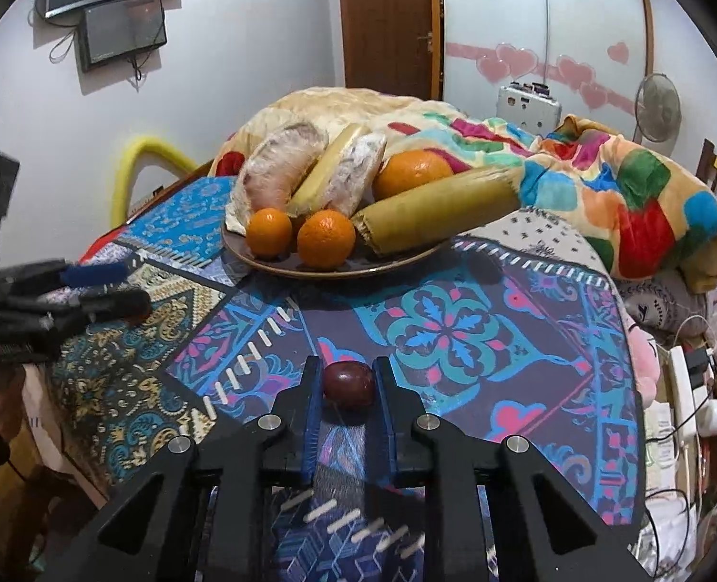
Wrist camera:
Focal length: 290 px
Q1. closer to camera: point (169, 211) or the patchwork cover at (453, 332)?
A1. The patchwork cover at (453, 332) is nearer the lens.

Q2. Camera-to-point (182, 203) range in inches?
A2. Somewhere near 12.5 inches.

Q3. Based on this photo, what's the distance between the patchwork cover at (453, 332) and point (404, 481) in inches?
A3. Straight line: 4.2 inches.

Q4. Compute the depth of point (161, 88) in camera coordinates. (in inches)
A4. It's about 34.3 inches away.

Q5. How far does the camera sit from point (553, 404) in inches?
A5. Depth: 4.8 inches.

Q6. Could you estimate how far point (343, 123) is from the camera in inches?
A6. Point (343, 123) sits about 23.5 inches away.

